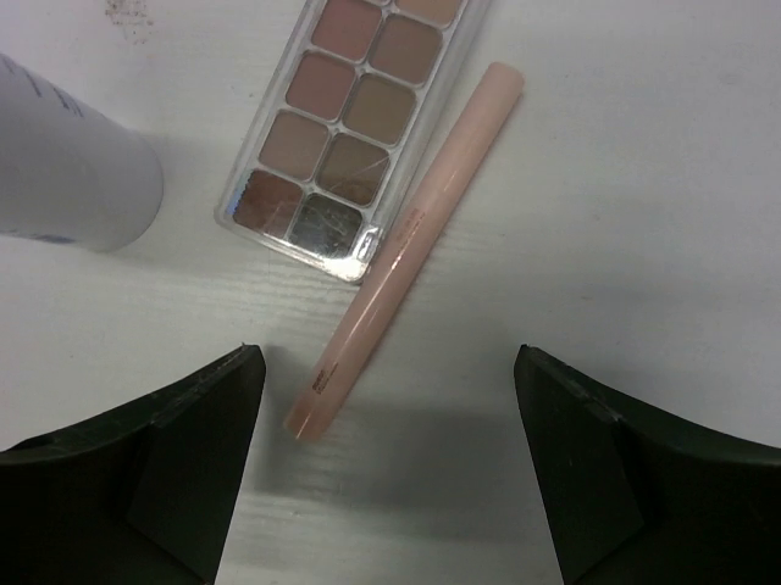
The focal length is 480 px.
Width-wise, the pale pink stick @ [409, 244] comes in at 1.3 cm.
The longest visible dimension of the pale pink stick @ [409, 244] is 13.2 cm.
